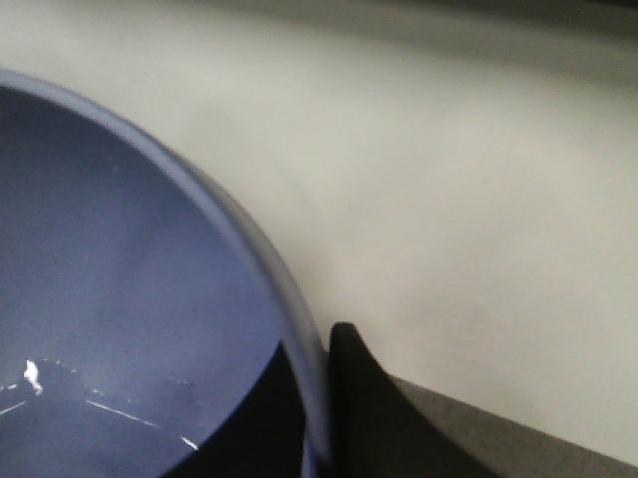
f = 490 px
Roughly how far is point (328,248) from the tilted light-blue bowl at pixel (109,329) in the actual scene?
23.2 cm
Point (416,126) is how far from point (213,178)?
16.5 cm
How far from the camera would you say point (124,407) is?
15.6 cm
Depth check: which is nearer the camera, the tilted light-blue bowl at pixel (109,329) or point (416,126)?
the tilted light-blue bowl at pixel (109,329)
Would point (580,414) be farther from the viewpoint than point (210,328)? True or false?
true
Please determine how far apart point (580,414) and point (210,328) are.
34.1 cm
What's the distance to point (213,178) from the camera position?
38.0 cm
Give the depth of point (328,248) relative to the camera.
37.7 cm
